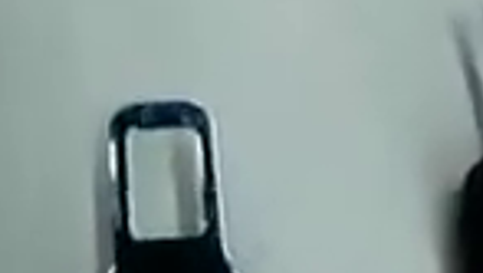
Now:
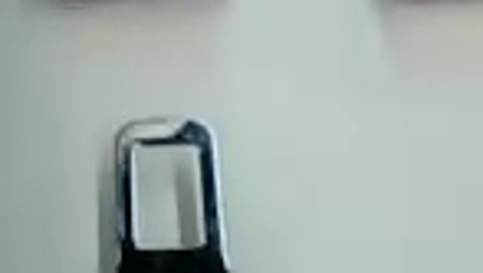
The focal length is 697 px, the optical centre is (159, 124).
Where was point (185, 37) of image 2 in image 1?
out of view
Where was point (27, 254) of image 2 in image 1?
out of view
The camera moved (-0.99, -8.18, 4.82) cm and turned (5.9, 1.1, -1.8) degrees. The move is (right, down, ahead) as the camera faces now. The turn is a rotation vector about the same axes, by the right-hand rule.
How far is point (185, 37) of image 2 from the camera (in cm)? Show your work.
Same point in image 1: out of view, so can't triangulate
Depth ≈ 18.0 cm
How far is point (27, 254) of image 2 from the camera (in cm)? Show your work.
Same point in image 1: out of view, so can't triangulate
Depth ≈ 15.0 cm
